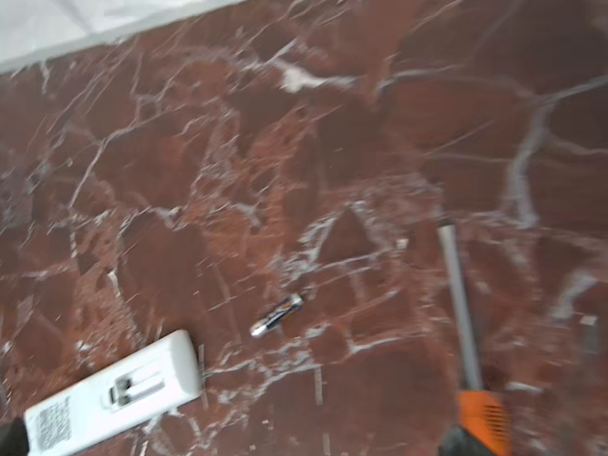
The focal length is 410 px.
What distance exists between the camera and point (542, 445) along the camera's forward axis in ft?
0.825

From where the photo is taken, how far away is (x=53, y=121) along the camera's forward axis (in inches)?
18.63

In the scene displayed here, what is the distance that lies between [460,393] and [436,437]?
0.028m

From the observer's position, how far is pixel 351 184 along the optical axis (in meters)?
0.323

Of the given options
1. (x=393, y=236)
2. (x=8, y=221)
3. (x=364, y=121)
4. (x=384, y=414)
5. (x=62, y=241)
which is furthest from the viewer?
(x=8, y=221)

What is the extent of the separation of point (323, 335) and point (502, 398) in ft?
0.347

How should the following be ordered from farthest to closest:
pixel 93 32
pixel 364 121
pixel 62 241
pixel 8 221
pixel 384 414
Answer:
pixel 93 32 > pixel 8 221 > pixel 62 241 > pixel 364 121 > pixel 384 414

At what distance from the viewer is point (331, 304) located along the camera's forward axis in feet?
0.998

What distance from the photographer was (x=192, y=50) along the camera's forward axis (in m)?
0.420

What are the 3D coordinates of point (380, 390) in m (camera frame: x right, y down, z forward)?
(0.045, 0.096, 0.281)

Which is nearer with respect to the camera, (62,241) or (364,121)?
(364,121)

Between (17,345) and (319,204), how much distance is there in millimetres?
345

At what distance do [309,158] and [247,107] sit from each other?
0.275ft

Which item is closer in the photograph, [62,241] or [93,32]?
[62,241]

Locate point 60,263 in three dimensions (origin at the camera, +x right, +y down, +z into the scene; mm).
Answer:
(-260, 36, 401)

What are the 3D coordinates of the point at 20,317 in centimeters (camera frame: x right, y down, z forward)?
(-30.7, 9.1, 40.1)

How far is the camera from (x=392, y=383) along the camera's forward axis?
0.280 meters

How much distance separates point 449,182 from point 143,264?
0.262 metres

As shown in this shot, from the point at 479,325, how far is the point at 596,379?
5.5cm

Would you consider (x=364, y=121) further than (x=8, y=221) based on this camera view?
No

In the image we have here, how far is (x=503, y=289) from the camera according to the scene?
0.276m

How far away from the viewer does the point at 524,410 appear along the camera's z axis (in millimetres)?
258

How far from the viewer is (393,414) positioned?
27.5 centimetres
